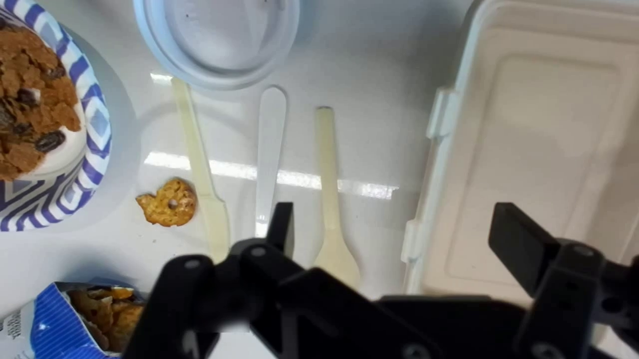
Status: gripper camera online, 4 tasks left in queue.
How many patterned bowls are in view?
There is one patterned bowl in view.
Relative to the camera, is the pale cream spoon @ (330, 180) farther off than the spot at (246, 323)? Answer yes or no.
Yes
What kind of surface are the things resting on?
A shiny, light-coloured surface
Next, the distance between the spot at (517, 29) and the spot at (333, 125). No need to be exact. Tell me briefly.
~12cm
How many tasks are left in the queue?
There are 4 tasks left in the queue.
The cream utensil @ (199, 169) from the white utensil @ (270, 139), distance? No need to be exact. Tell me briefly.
Roughly 5cm in a straight line.
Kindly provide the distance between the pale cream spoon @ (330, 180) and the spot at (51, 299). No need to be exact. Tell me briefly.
About 20cm.
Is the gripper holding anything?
No, the gripper doesn't appear to be holding anything.
